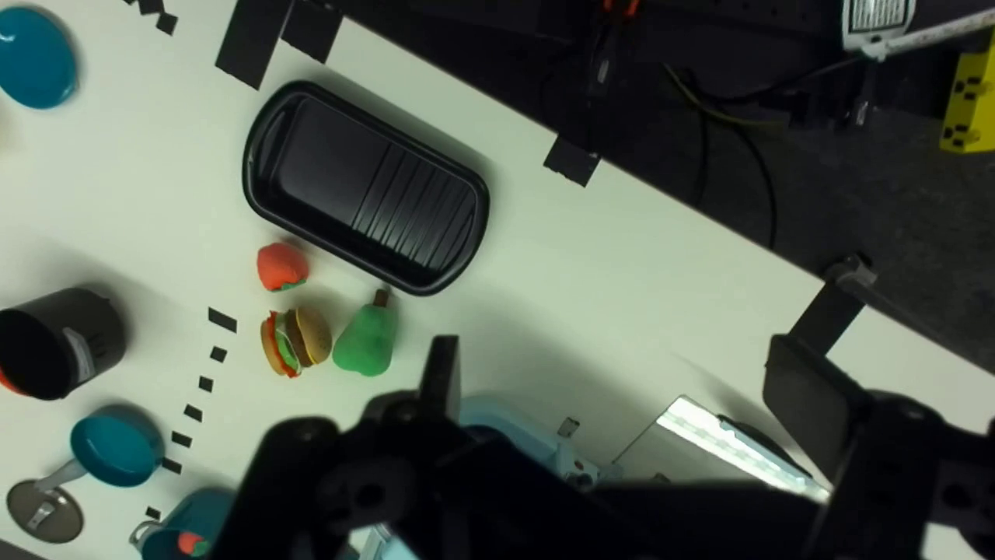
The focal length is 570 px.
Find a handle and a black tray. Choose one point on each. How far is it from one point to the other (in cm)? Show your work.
Handle: at (71, 471), depth ≈ 79.4 cm
Black tray: at (347, 181), depth ≈ 62.3 cm
Difference in the image plane ≈ 56.9 cm
Depth difference = 79.4 - 62.3 = 17.1 cm
Distance = sqrt(difference in the image plane^2 + depth difference^2) = sqrt(56.9^2 + 17.1^2) = 59.4 cm
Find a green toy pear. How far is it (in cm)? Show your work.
Location: (364, 344)
Edges: (351, 370), (393, 310)
Apparent span = sqrt((393 - 351)^2 + (370 - 310)^2) = 73 px
Real span ≈ 8.3 cm
Distance from the camera = focal length * real span / apparent span = 570 * 8.3 / 73 = 64.8 cm
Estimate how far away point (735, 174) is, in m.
1.364
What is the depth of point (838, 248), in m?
1.394
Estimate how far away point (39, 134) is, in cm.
64.3
